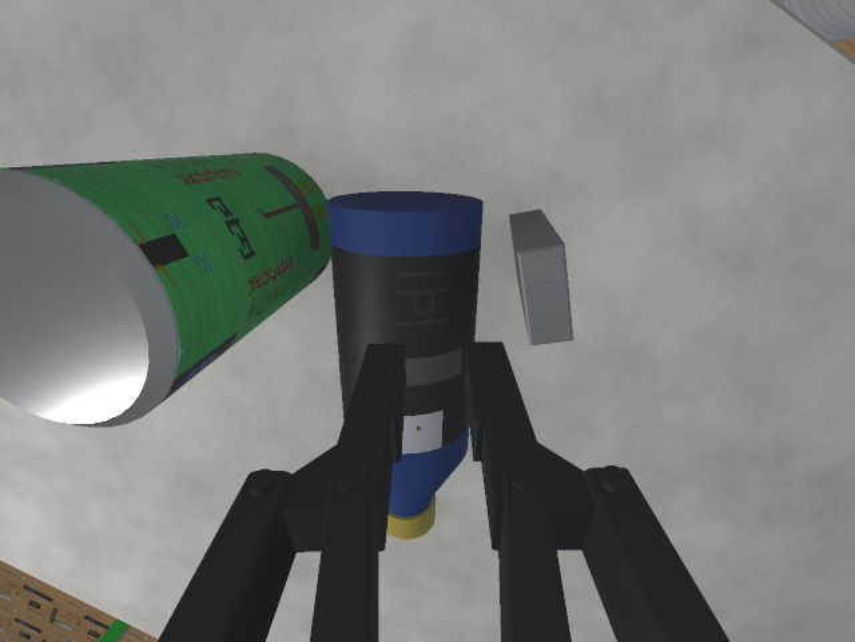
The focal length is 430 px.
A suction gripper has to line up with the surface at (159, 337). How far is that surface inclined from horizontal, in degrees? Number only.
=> 45
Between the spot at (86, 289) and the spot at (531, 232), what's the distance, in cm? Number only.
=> 12.8
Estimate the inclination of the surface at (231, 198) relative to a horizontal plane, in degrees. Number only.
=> 90
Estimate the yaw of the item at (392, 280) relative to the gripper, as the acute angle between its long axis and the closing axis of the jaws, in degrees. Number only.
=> 88
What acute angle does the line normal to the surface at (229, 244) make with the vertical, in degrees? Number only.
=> 90
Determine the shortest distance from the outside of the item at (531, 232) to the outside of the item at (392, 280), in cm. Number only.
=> 1.1
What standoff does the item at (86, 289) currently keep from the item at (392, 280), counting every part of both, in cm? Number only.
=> 0.9
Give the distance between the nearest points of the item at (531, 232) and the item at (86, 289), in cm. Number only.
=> 8.1
